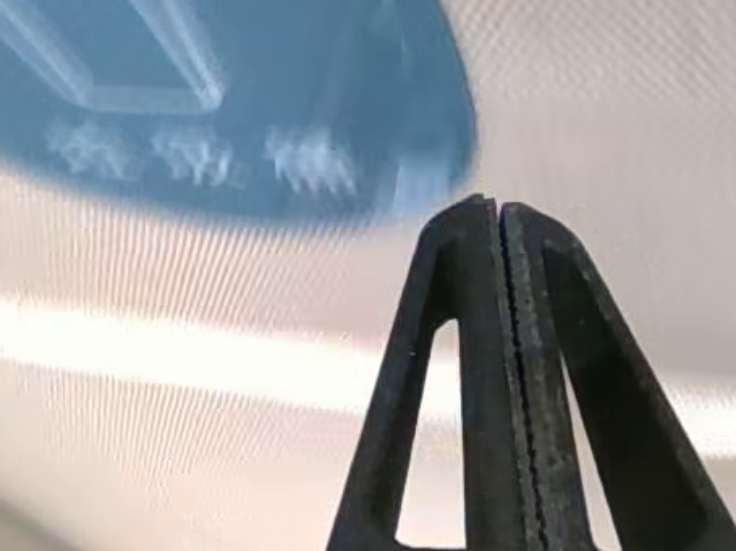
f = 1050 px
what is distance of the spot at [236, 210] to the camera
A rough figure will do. That's 17 centimetres.
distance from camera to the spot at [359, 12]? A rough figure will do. Roughly 13 centimetres.
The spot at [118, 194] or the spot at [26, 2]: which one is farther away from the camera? The spot at [118, 194] is the more distant one.
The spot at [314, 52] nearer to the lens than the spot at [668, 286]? Yep
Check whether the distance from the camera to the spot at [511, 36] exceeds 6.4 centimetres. Yep
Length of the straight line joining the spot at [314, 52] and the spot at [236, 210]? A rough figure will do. They're about 5 centimetres apart.
